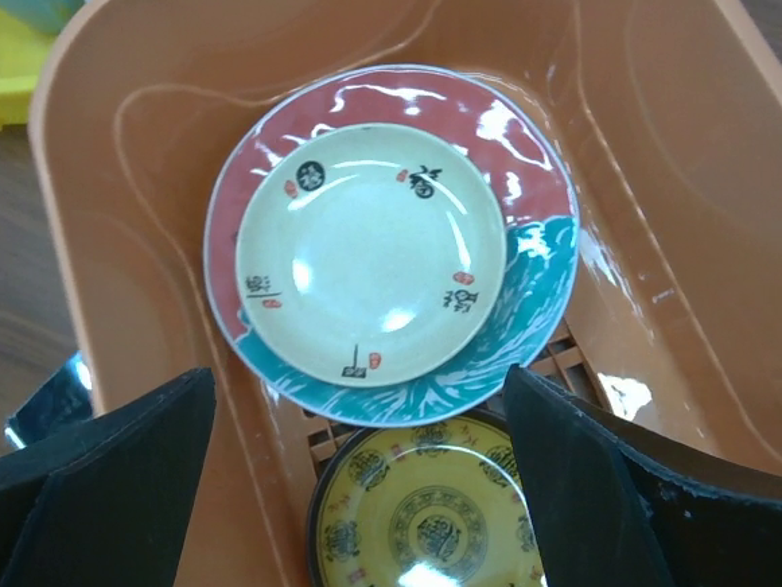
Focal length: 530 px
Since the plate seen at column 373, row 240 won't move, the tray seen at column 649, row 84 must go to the left in the image to meet it.
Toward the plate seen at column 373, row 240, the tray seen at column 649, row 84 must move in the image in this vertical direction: down.
